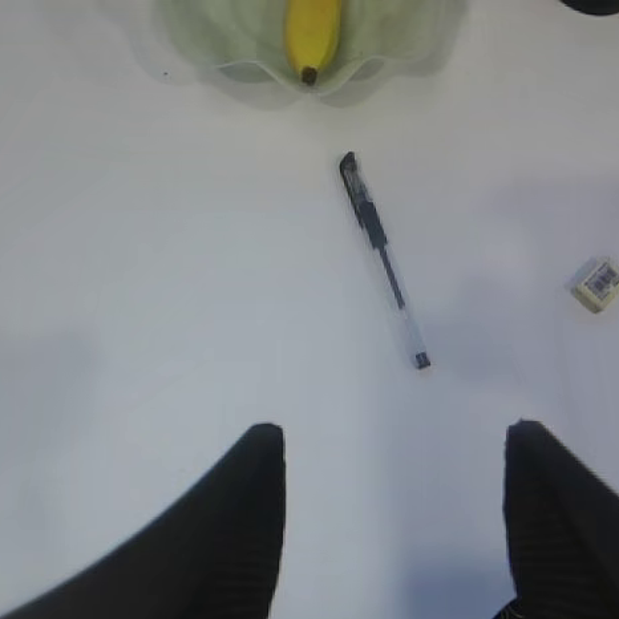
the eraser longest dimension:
3.4 cm
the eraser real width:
2.4 cm
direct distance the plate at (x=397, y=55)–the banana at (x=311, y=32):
7.6 cm
